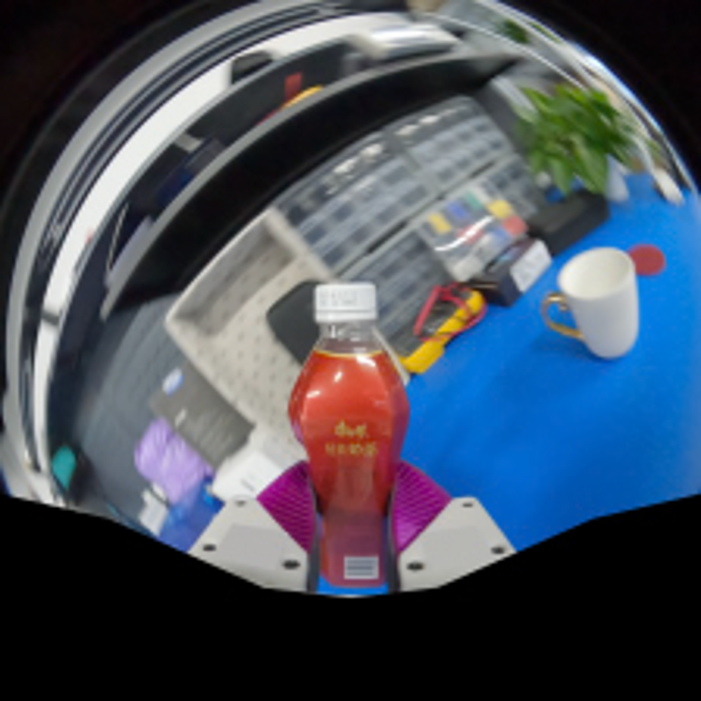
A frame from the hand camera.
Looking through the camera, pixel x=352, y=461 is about 9.9 centimeters away.
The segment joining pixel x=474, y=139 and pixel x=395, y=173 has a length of 23.2 centimeters.
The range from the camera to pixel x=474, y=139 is 41.7 centimeters.
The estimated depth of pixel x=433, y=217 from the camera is 42.5 centimeters.
